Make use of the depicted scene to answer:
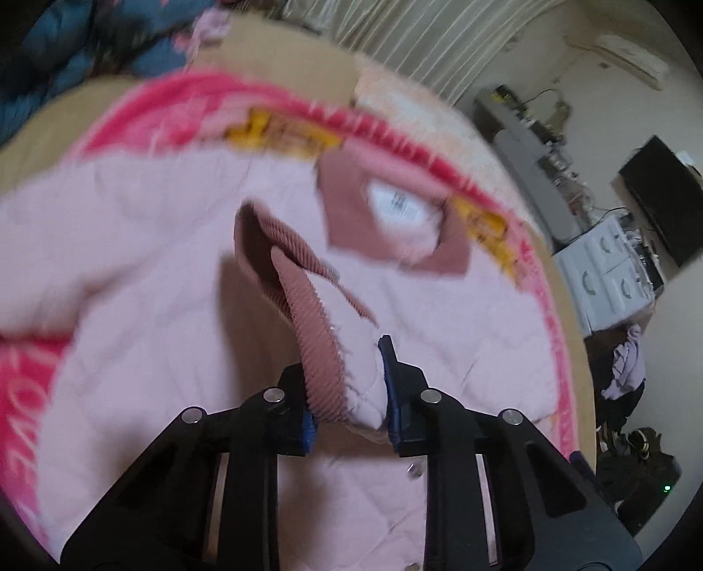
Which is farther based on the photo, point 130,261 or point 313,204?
point 313,204

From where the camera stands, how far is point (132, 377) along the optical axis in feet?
0.39

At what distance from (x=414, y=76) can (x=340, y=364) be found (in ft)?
9.04

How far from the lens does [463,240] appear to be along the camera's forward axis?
1.167 ft

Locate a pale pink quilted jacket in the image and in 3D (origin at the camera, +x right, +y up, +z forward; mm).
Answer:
(153,263), at (-144, 11, 158)

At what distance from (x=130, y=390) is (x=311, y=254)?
14.3cm

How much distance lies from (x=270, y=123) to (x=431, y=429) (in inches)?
16.46

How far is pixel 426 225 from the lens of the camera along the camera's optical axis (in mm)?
352

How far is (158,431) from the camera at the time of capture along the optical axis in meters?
0.11

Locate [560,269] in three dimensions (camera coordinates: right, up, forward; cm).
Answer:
(121.4, 6.1, 122.6)

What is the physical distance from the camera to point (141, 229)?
0.16 metres

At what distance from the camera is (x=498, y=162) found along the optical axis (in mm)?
1014

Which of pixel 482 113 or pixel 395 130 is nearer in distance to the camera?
pixel 395 130

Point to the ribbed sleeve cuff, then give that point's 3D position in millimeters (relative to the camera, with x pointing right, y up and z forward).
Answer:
[316,333], at (-12, -18, 90)

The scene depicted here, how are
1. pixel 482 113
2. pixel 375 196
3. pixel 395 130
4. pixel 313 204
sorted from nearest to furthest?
pixel 313 204 < pixel 375 196 < pixel 395 130 < pixel 482 113

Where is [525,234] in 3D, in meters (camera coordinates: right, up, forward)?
(0.471, 0.122, 0.616)

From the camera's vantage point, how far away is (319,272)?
0.376ft

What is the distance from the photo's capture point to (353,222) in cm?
27.3

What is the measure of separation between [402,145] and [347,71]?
1.844 feet
